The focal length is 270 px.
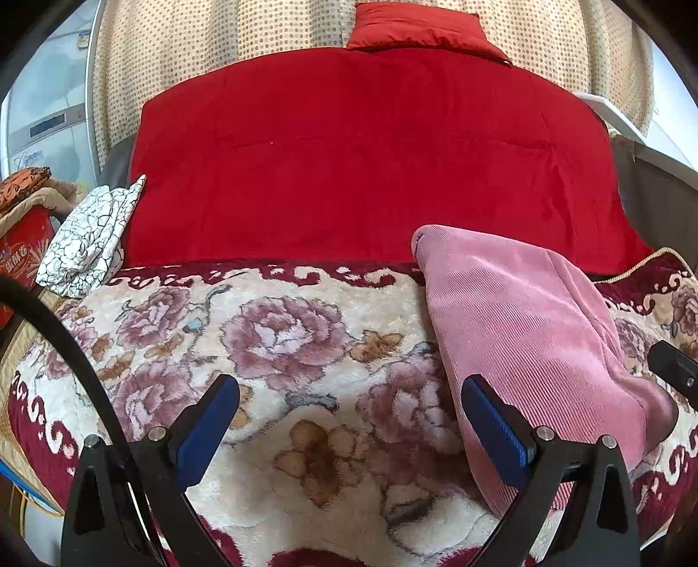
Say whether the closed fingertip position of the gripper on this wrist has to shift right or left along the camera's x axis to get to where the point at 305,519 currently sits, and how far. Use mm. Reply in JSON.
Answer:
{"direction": "left", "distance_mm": 28}

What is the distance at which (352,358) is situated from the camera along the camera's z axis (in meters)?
0.258

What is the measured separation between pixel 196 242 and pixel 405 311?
42.0 centimetres

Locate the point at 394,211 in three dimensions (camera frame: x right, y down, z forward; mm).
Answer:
(79, -153, 438)

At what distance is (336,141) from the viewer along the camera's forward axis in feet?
1.443

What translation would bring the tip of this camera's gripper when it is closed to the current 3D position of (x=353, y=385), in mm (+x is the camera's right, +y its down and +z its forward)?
(5, 41, 102)

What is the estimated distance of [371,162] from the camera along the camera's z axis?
437 mm

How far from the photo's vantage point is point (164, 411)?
7.17 inches

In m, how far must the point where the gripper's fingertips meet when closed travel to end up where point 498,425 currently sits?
0.077

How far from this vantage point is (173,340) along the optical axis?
26.6 centimetres

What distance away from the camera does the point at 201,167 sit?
0.464 m

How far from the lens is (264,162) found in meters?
0.451

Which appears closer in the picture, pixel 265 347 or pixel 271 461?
pixel 271 461

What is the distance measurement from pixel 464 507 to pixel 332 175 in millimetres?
496

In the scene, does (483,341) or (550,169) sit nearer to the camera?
(483,341)

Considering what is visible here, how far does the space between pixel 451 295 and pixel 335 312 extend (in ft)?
0.451

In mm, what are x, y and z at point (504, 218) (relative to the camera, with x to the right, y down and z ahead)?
(285, -149, 409)

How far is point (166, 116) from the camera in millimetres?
466

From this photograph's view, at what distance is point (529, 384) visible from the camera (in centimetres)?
12.8

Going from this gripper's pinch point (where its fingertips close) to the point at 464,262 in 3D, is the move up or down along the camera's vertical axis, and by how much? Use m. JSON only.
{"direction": "up", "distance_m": 0.070}

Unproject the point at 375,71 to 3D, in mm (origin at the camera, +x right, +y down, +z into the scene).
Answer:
(59, -491, 417)

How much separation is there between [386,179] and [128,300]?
1.662ft

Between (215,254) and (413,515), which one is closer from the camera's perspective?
(413,515)

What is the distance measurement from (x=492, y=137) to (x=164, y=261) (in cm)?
72.6

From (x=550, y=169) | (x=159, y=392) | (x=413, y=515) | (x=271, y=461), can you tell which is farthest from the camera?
(x=550, y=169)

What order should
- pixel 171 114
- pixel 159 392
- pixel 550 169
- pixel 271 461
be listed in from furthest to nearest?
pixel 171 114, pixel 550 169, pixel 159 392, pixel 271 461

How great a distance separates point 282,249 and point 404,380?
32.1cm
